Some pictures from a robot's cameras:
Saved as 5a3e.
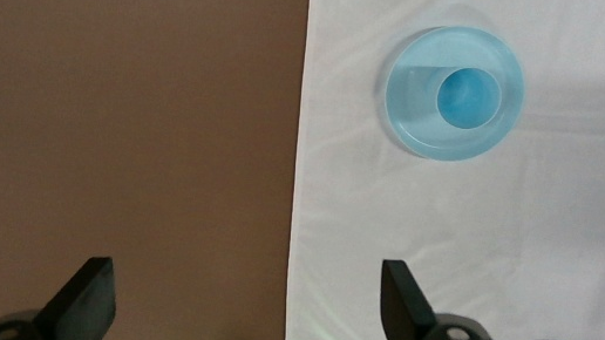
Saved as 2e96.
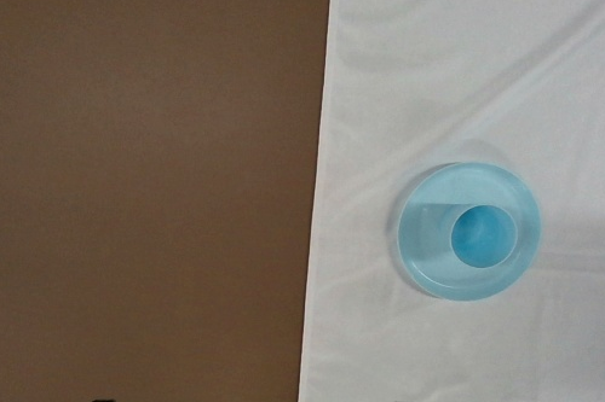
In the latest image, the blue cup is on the right.
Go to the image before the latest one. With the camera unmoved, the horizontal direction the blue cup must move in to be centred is left.
